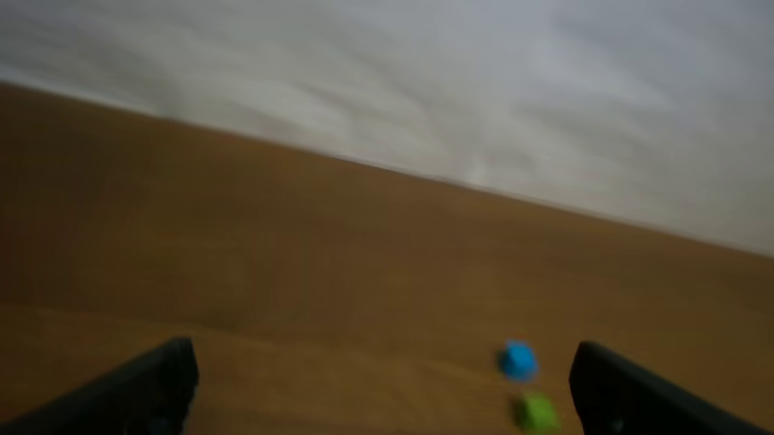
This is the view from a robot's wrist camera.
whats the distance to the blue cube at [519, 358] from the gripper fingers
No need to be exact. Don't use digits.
Thirty-eight centimetres
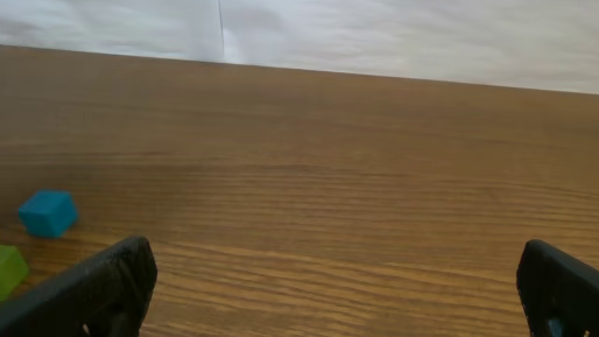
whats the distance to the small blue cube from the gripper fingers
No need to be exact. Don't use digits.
Thirty-one centimetres
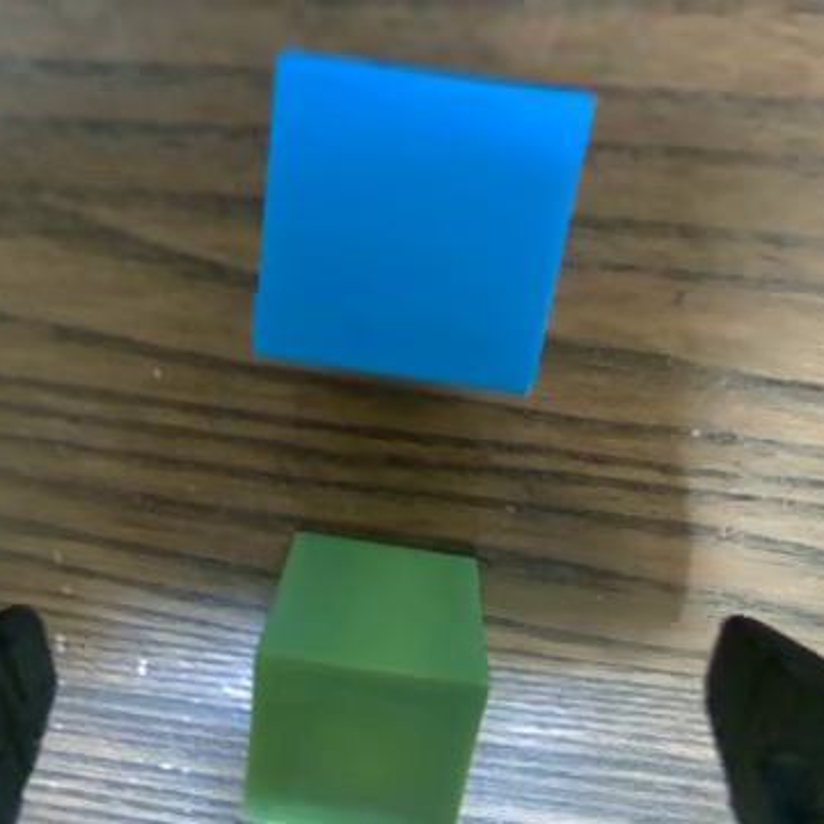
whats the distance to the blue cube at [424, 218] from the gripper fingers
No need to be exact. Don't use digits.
Six centimetres
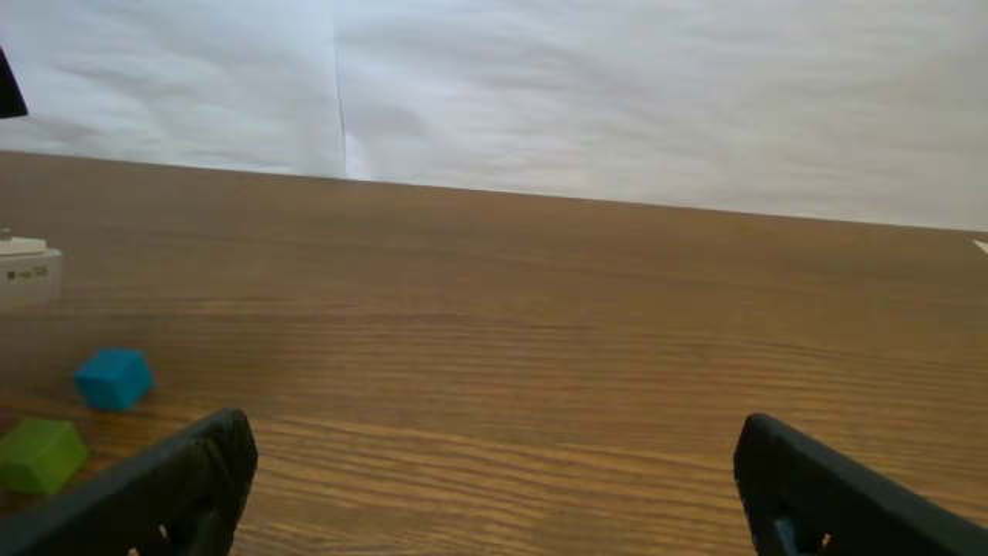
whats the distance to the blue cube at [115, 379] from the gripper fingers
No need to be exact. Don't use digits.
Thirty-one centimetres
